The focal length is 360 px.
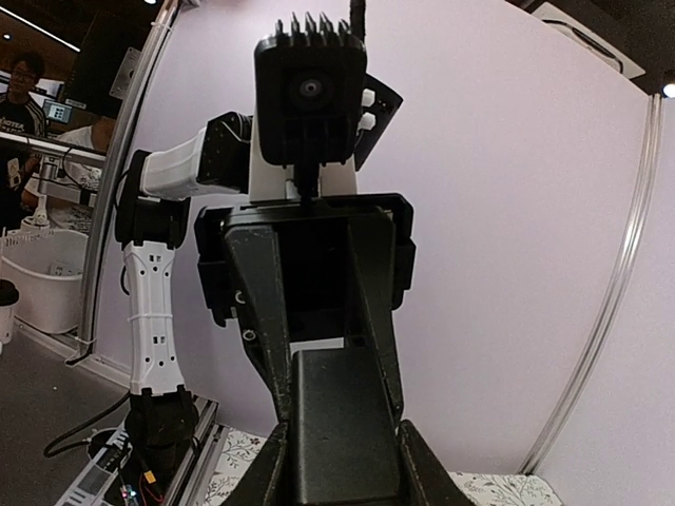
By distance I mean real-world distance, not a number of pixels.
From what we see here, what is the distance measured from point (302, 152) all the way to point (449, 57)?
1.879ft

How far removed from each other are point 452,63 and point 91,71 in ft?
2.323

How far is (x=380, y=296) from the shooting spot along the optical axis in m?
0.123

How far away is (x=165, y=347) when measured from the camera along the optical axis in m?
0.399

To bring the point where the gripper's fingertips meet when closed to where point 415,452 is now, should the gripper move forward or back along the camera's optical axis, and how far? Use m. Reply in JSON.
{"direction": "back", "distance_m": 0.020}

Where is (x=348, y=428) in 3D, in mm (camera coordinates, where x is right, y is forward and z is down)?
(2, 78, 42)

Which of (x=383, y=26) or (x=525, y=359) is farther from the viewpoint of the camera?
(x=525, y=359)

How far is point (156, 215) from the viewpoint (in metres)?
0.426

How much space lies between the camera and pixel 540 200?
1.970 ft

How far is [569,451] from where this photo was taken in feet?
1.960

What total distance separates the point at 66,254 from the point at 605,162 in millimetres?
1341

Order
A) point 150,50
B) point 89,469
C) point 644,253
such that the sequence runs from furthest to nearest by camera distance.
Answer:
point 644,253, point 150,50, point 89,469

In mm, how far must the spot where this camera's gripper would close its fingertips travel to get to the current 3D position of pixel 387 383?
21

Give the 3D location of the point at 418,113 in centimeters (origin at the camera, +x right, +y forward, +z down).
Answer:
(13.4, 56.9, -23.3)

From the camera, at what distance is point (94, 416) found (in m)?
0.445

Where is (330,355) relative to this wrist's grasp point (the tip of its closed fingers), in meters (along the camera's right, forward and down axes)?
(-0.004, 0.006, -0.023)

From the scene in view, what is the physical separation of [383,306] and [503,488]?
0.736 m

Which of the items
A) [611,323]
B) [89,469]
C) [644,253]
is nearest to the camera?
[89,469]

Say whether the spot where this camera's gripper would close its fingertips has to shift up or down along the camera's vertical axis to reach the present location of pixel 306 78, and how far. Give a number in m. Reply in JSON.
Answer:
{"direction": "up", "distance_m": 0.107}

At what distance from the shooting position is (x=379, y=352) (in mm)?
110

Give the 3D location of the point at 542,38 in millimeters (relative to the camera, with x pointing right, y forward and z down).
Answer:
(408, 554, -426)

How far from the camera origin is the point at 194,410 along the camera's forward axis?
40.3cm

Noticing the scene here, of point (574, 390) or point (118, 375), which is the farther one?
point (574, 390)

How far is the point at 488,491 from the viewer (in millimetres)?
563

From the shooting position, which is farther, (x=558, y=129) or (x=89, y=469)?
(x=558, y=129)

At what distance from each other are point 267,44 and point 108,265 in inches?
24.91

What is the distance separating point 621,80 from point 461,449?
35.39 inches
